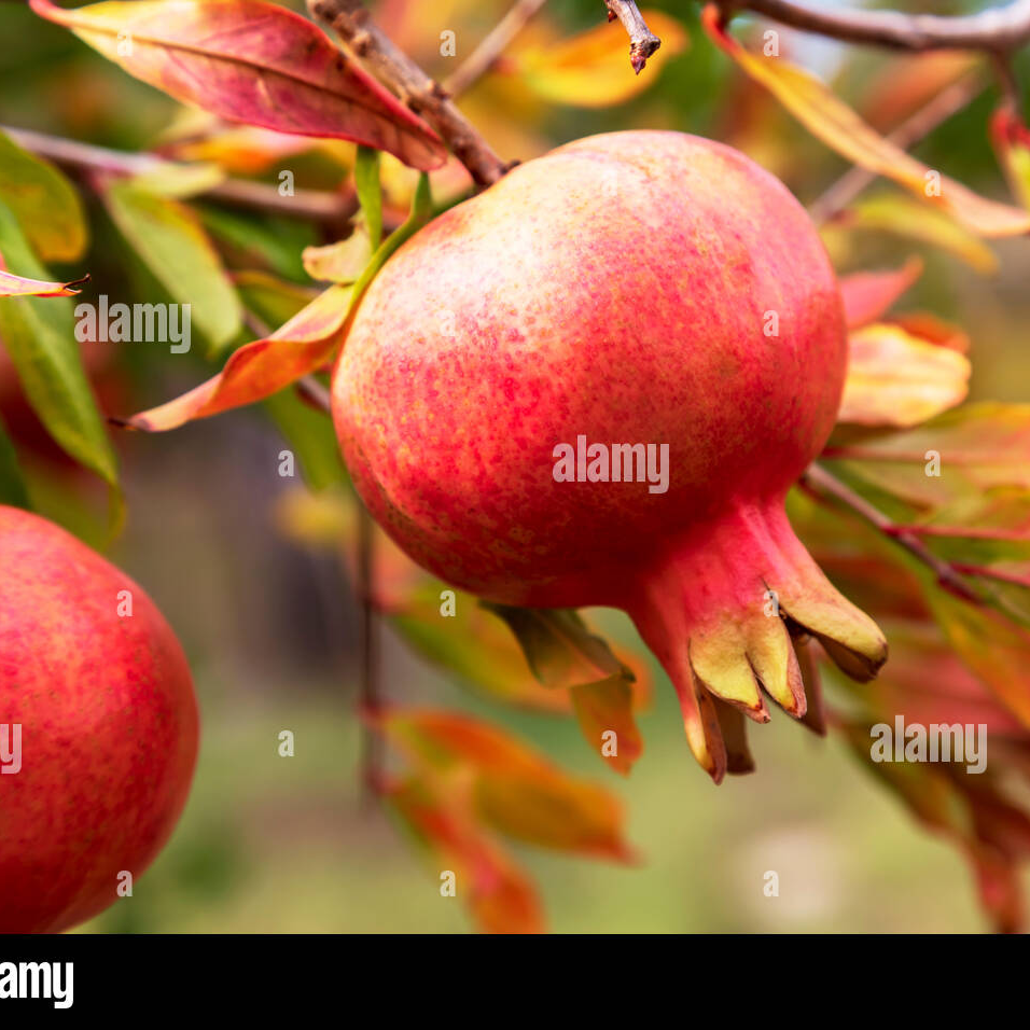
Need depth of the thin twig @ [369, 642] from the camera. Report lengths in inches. I'd estimate 15 in.
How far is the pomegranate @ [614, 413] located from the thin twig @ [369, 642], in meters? Estimated: 0.15 m.
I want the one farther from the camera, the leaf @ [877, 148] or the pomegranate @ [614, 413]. Looks like the leaf.
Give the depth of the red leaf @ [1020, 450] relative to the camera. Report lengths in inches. 13 in, roughly.
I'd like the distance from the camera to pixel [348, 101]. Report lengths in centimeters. About 28 cm from the camera.
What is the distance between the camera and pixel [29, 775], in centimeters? 27 cm from the camera.
